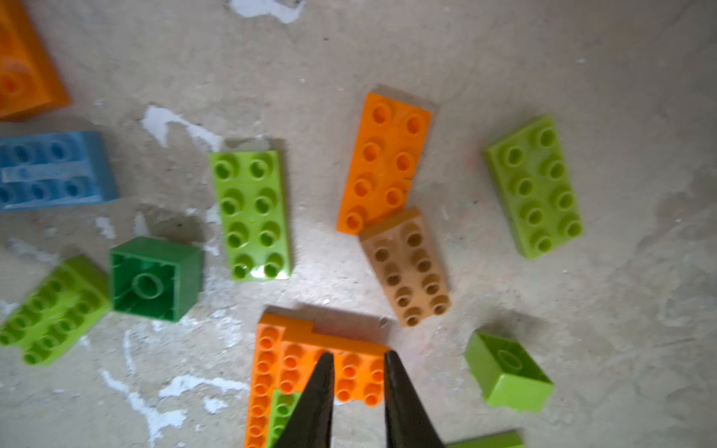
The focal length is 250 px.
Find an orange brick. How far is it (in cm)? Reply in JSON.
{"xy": [394, 123], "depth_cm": 11.7}
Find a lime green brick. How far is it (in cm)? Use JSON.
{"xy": [526, 164], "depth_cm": 12.3}
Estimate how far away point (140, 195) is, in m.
0.13
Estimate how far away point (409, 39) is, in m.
0.12
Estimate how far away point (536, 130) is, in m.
0.12
